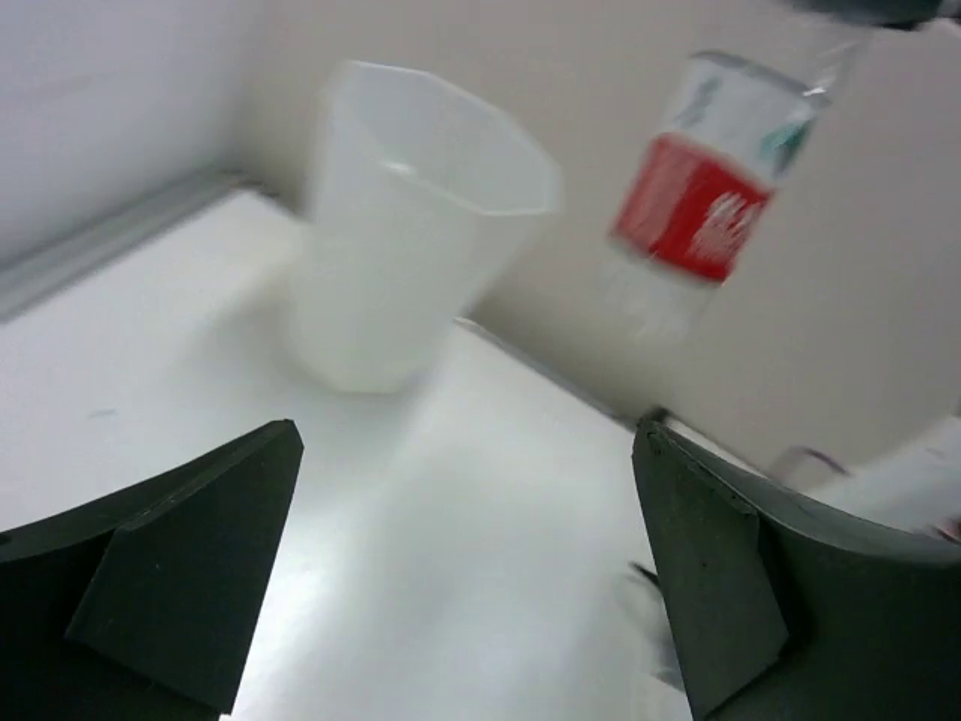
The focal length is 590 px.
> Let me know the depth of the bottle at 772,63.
About 256 mm
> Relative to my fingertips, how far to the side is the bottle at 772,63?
134 mm right
